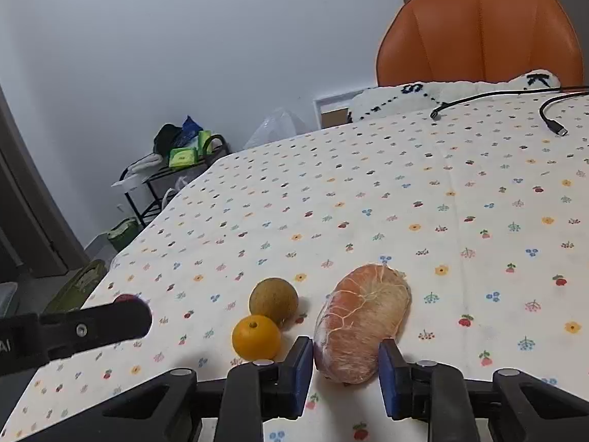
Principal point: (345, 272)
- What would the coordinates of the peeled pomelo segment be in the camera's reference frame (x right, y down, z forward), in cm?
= 0.9, 2.4, 17.7
